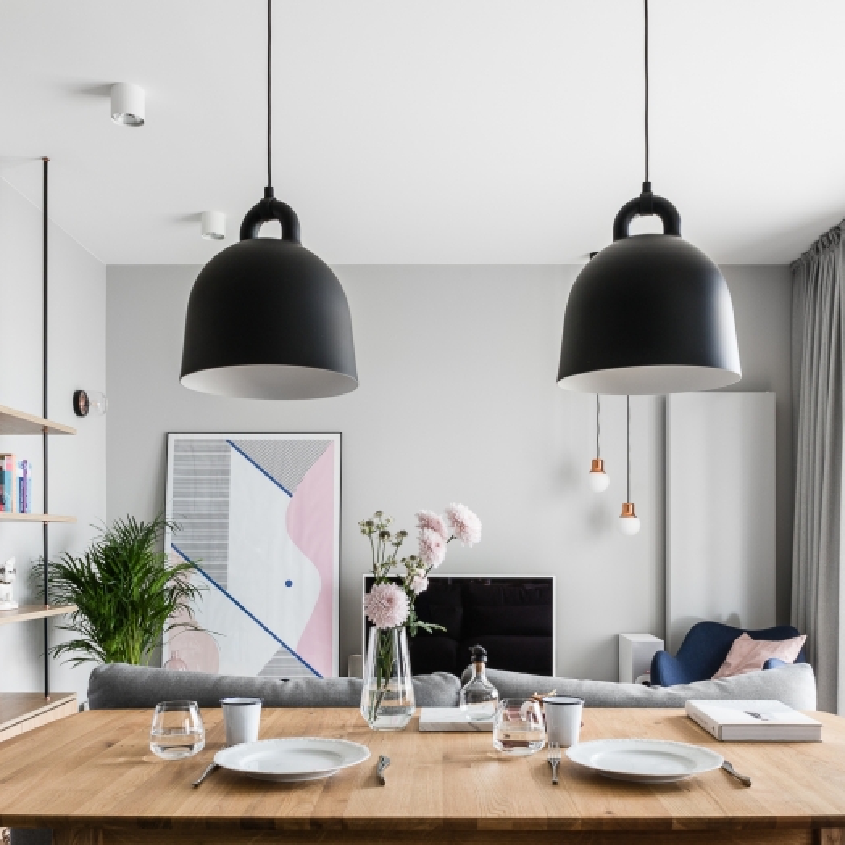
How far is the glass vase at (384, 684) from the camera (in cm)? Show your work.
Edge pixels: (388, 627), (387, 729)
Real size ≈ 20.6 cm
Size in the image = √((388 − 387)² + (729 − 627)²) = 102 px
Focal length ≈ 890 px
Depth = focal length × real size / size in the image = 890 × 20.6 / 102 = 179.7 cm
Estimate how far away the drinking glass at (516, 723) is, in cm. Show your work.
Edge pixels: (519, 699), (519, 755)
Real size ≈ 10.1 cm
Size in the image = 755 − 699 = 56 px
Depth = focal length × real size / size in the image = 890 × 10.1 / 56 = 160.5 cm
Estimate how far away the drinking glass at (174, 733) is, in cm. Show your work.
Edge pixels: (176, 700), (176, 759)
Real size ≈ 10.4 cm
Size in the image = 759 − 700 = 59 px
Depth = focal length × real size / size in the image = 890 × 10.4 / 59 = 156.9 cm
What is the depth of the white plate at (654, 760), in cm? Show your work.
Edge pixels: (566, 750), (722, 765)
Real size ≈ 26.7 cm
Size in the image = √((722 − 566)² + (765 − 750)²) = 157 px
Depth = focal length × real size / size in the image = 890 × 26.7 / 157 = 151.4 cm
